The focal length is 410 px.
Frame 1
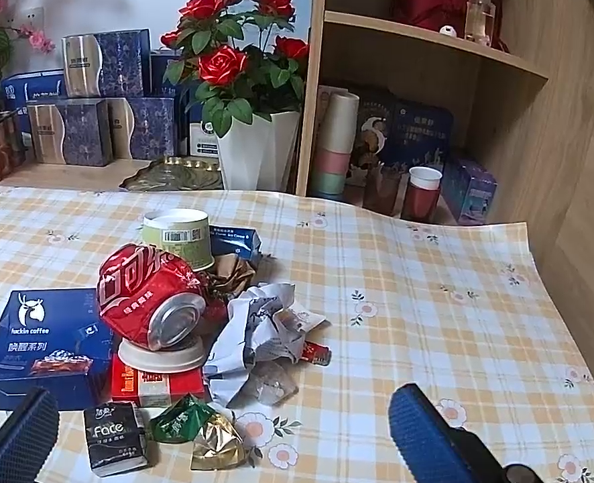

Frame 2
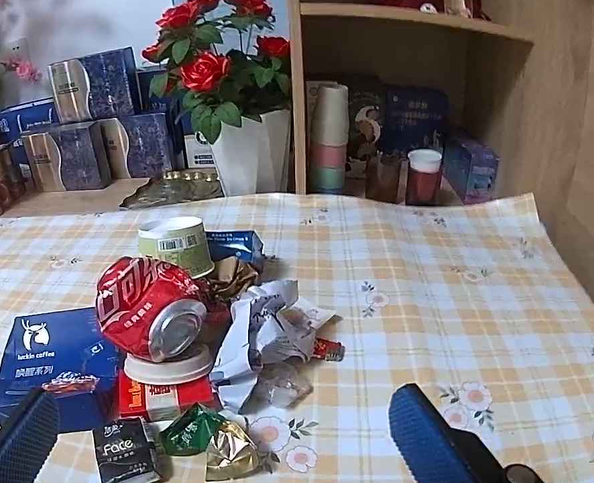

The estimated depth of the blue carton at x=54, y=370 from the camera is 36.4 centimetres.
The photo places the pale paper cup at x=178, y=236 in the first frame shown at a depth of 41.3 centimetres.
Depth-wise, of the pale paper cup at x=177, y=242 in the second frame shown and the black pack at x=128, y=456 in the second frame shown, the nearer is the black pack.
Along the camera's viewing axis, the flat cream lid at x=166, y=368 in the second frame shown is 34.4 centimetres out.
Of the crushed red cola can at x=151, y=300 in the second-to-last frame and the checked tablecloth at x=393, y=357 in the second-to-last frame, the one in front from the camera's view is the crushed red cola can.
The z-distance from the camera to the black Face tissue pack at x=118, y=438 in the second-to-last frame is 29.8 centimetres.
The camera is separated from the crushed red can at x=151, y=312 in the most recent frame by 34.4 centimetres.
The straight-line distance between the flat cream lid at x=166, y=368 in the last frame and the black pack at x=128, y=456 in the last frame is 8.8 centimetres.
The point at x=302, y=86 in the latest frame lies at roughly 64.1 centimetres from the camera.
